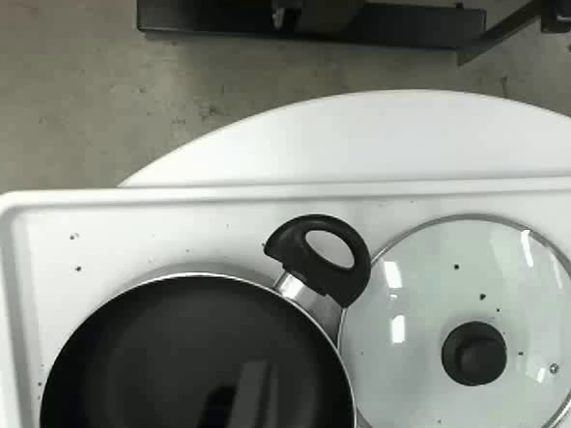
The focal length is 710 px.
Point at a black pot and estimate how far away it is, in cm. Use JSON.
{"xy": [158, 351], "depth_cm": 66.7}
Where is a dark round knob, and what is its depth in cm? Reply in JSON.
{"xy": [475, 351], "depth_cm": 65.2}
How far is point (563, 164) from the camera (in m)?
0.646
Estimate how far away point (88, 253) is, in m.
0.641
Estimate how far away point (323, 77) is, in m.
1.428
